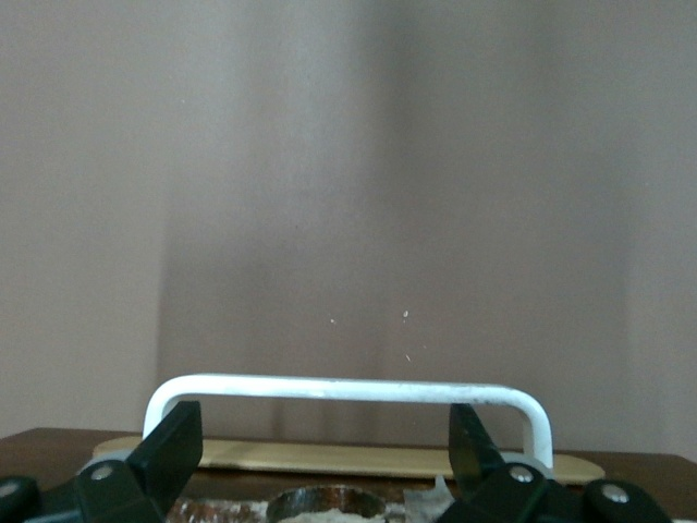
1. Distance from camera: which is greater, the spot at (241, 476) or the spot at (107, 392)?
The spot at (107, 392)
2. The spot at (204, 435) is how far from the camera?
318 millimetres
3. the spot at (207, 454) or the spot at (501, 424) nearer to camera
The spot at (207, 454)
